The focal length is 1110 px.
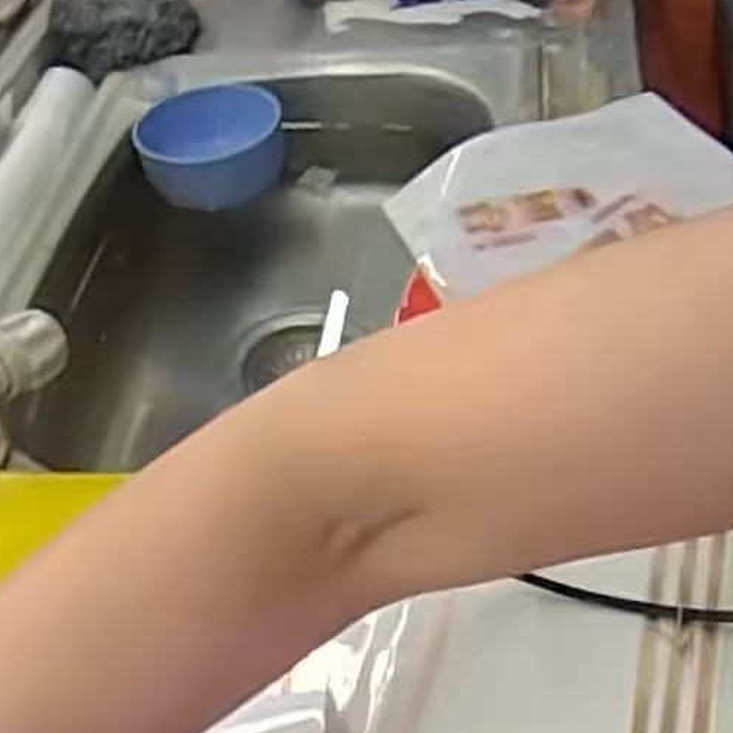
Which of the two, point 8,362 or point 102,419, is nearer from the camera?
point 8,362

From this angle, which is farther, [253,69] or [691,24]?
[691,24]

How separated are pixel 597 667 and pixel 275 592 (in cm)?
21.0

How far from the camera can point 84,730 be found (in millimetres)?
287

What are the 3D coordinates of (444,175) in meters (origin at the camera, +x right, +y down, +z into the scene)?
(0.052, -0.128, 0.737)

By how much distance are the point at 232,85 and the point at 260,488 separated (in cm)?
67.3

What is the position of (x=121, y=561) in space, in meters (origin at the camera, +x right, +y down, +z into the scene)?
(-0.060, 0.048, 0.281)

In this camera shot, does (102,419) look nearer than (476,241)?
No

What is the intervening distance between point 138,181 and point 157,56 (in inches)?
5.88

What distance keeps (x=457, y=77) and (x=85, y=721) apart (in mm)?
680

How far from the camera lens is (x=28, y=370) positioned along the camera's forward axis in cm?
58.3

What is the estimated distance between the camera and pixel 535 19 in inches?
36.36

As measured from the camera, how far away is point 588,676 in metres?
0.453

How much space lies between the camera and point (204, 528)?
0.278m

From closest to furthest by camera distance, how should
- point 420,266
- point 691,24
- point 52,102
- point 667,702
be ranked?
point 667,702 < point 420,266 < point 52,102 < point 691,24

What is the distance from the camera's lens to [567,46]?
0.889m

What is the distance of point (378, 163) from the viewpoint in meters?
0.932

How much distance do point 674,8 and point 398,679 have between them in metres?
0.841

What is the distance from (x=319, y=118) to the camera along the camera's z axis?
0.928 metres

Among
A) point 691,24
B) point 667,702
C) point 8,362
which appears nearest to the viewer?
point 667,702

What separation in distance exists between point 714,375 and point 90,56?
29.88 inches

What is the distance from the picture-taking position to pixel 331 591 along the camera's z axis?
29.5 cm

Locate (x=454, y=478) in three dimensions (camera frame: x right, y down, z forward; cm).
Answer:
(2.1, 2.6, 26.5)
